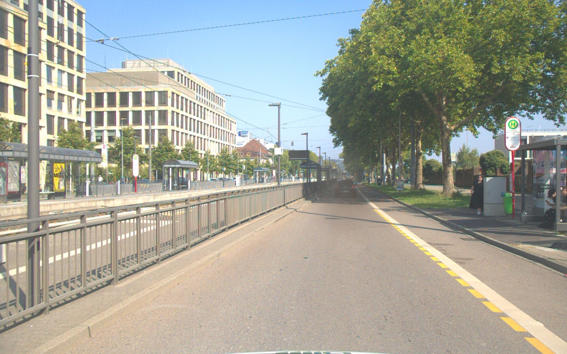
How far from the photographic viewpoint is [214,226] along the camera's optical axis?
422 inches

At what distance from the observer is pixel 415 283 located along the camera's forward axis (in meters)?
7.20

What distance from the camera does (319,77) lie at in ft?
110

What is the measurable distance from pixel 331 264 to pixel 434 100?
32.3 metres

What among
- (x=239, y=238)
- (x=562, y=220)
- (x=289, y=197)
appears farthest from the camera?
(x=289, y=197)

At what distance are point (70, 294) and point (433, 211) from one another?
63.4 feet

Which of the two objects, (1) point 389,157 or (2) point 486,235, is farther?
(1) point 389,157

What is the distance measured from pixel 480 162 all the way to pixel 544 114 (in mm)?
19024

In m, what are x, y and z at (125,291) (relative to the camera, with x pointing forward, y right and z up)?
(5.93, -2.02, -1.38)

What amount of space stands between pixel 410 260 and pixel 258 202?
7457 mm

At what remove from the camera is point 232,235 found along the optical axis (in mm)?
11650

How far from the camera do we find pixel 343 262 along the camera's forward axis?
8878 millimetres

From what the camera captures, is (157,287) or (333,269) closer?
(157,287)

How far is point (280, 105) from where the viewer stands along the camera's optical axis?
22147mm

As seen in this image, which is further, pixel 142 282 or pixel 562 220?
pixel 562 220

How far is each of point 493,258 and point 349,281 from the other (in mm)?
4160

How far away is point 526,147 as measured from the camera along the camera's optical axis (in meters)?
15.0

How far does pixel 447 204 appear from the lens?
25.1 m

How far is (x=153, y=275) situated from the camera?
22.6ft

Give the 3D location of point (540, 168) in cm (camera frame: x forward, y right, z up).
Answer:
(1670, 886, 21)

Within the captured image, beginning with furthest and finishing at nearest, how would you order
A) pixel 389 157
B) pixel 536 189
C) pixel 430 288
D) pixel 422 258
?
pixel 389 157, pixel 536 189, pixel 422 258, pixel 430 288

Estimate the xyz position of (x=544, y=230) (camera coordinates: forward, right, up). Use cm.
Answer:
(1374, 740, -156)

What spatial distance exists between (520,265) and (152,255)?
671 centimetres
